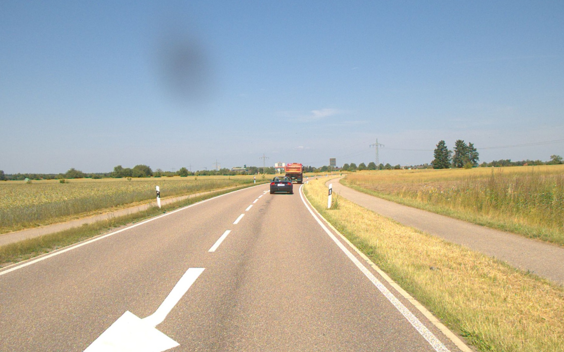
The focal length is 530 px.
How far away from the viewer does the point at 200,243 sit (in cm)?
1154

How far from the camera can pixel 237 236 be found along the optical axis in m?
12.8

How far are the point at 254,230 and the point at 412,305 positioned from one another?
8.28 meters

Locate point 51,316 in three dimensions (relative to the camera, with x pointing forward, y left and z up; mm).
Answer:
(5649, 2459, -1431)

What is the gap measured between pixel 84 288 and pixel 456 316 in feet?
15.4

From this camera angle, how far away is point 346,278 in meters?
7.81

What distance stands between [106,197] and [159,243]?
25305 millimetres

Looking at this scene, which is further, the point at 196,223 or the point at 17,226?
the point at 17,226

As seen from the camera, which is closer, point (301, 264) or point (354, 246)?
point (301, 264)

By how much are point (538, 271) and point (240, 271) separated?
568 cm

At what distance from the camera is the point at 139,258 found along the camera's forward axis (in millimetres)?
9533

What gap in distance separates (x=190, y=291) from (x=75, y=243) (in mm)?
6045

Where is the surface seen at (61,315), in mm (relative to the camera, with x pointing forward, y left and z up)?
(5673, 2361, -1431)

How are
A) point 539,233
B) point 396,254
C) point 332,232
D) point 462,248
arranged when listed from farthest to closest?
point 539,233
point 332,232
point 462,248
point 396,254

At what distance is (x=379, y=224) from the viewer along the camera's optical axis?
1661 centimetres

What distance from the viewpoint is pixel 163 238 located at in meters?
12.6

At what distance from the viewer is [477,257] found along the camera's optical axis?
33.8 feet

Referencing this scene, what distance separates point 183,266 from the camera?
28.4 ft

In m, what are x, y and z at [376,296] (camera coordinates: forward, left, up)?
(6.82, -1.21, -1.48)

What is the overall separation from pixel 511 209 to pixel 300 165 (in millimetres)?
59030

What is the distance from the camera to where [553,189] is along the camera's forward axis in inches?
865

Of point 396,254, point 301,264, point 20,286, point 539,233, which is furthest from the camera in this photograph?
point 539,233

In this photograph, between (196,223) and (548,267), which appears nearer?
(548,267)
